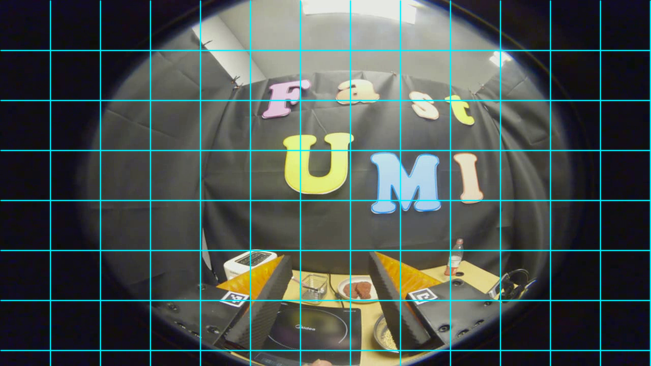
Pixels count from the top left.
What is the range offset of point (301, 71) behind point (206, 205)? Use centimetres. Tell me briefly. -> The extra depth of point (301, 71) over point (206, 205) is 141.1 centimeters.
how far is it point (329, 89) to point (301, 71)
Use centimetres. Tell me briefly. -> Going straight from point (329, 89) to point (301, 71) covers 209.6 centimeters.
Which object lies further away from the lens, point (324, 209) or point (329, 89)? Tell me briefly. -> Ranking point (324, 209) and point (329, 89) by depth, the farther comes out as point (329, 89).
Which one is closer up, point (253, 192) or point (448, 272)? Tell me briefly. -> Depth-wise, of point (253, 192) and point (448, 272), the nearer is point (448, 272).
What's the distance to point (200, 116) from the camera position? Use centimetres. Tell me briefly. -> Point (200, 116) sits 72.4 centimeters from the camera.
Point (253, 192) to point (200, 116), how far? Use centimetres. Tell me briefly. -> Measured point to point, point (253, 192) and point (200, 116) are 70.1 centimeters apart.
